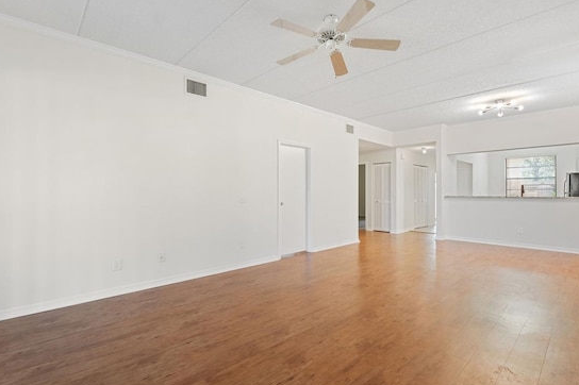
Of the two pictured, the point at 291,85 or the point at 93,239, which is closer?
the point at 93,239

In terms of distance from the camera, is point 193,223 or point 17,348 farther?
point 193,223

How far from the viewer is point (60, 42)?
10.2 ft

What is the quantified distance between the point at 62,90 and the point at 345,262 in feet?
14.8

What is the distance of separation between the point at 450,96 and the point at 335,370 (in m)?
4.88

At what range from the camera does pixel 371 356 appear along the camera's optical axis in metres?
2.14

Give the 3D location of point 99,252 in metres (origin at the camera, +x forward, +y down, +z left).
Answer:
(3.34, 0.69, 2.18)

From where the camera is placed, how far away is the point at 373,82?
436cm

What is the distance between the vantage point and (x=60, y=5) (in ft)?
8.73

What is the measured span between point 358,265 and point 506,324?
228 cm

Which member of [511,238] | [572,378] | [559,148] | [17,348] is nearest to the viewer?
[572,378]

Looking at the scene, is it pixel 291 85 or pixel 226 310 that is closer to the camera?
pixel 226 310

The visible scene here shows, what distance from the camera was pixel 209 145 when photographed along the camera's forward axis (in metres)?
4.26

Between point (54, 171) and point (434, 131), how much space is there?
7595 millimetres

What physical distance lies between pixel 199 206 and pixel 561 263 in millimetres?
6019

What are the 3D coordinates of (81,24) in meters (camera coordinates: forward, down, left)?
(2.95, -1.72, 2.13)

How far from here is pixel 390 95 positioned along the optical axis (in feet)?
16.2

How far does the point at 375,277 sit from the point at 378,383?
2337mm

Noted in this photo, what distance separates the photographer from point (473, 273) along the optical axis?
4201 millimetres

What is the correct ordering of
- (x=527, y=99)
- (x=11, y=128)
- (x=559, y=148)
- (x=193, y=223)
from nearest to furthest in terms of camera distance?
(x=11, y=128), (x=193, y=223), (x=527, y=99), (x=559, y=148)

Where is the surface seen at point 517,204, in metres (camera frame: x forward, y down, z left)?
(6.28, 0.27, -5.07)

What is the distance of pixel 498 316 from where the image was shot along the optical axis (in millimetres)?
2790

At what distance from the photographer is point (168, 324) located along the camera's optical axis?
2.70 m
